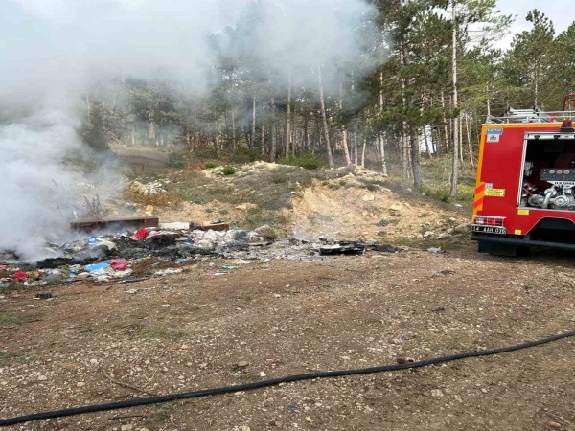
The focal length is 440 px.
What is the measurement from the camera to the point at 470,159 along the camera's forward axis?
1480 inches

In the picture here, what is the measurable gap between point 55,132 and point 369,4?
12.7 m

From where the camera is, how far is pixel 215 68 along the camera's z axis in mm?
13062

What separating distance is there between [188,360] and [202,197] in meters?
13.3

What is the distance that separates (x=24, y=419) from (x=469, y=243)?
10.2 meters

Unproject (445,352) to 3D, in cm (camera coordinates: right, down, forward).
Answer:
(151, 132, 420)

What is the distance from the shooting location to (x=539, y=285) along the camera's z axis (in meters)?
6.68

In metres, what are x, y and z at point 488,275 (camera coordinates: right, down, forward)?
(3.35, 1.00, 7.31)

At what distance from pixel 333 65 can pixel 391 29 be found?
273 cm

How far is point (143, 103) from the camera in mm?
16813

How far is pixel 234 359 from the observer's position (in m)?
3.98

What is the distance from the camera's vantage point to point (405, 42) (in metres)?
18.4

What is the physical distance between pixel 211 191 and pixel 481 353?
590 inches

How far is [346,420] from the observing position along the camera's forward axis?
3.08 meters

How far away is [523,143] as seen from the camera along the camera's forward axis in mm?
8293

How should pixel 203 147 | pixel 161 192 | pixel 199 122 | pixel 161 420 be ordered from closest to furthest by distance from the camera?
pixel 161 420, pixel 161 192, pixel 199 122, pixel 203 147

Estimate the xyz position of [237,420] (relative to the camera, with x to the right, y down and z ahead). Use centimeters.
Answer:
(-35, 144, 305)

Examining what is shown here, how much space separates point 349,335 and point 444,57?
1669 centimetres

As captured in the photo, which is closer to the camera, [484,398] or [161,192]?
[484,398]

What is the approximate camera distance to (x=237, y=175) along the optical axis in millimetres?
20615

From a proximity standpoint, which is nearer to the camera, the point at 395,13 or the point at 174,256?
the point at 174,256

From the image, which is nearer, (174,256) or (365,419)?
(365,419)

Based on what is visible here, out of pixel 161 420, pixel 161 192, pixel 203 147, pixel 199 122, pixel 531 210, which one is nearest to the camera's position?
pixel 161 420
